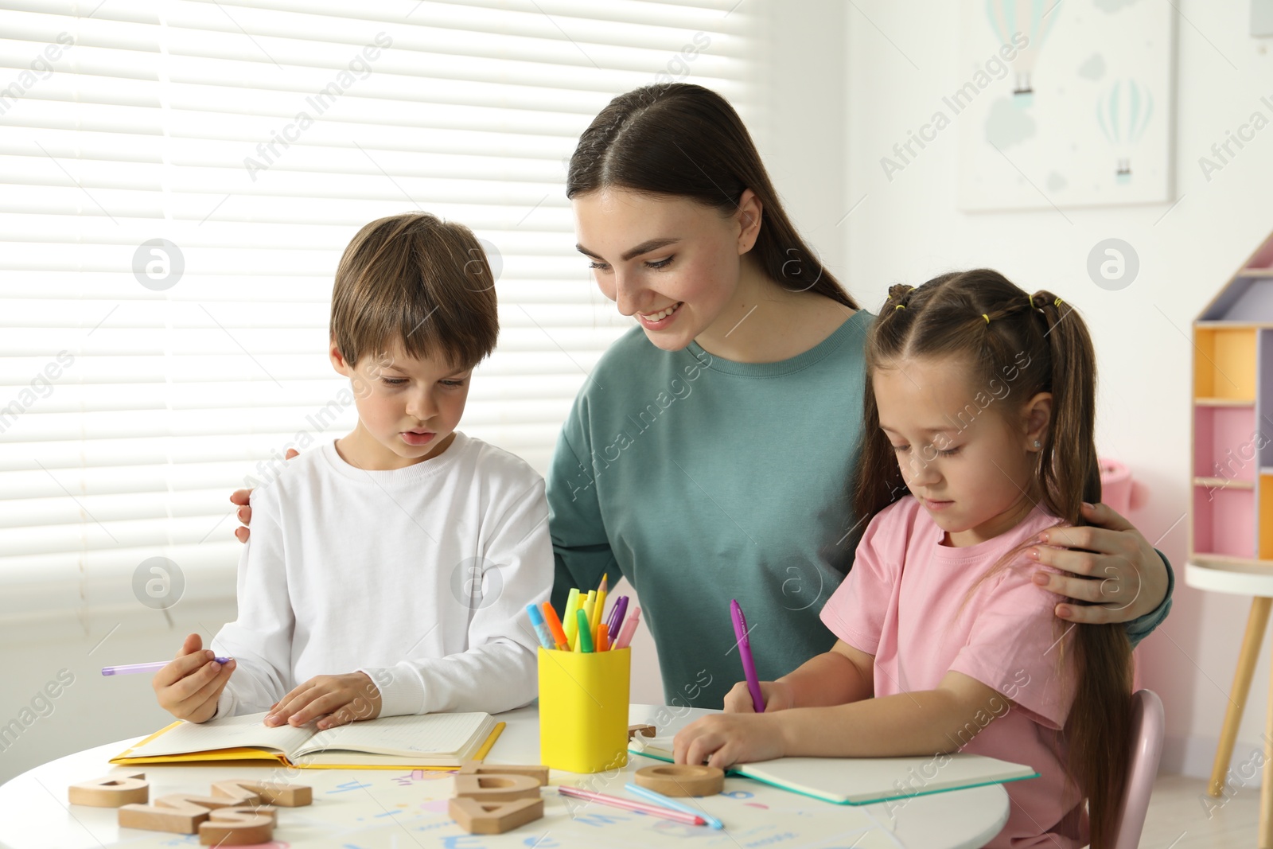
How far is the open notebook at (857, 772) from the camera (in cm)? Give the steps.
Opposite edges: (629, 752), (1035, 772)
True size parallel to the image plane ≈ 32.6 cm
Size in pixels = √((1035 - 629)² + (772 - 752)²) = 406 px
Focal length ≈ 1110 px
Depth = focal length × true size / size in pixels = 1110 × 32.6 / 406 = 89.1 cm
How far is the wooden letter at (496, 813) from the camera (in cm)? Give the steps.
Opposite edges: (448, 814), (543, 814)
True size parallel to the image plane ≈ 6.6 cm
Size in pixels = 543 - 448 = 95 px
Depth = focal length × true size / size in pixels = 1110 × 6.6 / 95 = 77.1 cm
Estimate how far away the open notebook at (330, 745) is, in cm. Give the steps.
Opposite edges: (124, 750), (491, 745)
True size parallel to the image plane ≈ 31.4 cm
Size in pixels = √((491 - 124)² + (750 - 745)²) = 367 px
Depth = focal length × true size / size in pixels = 1110 × 31.4 / 367 = 95.0 cm
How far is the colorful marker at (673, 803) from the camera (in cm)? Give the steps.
Opposite edges: (626, 783), (723, 826)
True size parallel to the image plane ≈ 7.9 cm
Size in pixels = √((723 - 626)² + (826 - 783)²) = 106 px
Depth = focal length × true size / size in pixels = 1110 × 7.9 / 106 = 82.7 cm
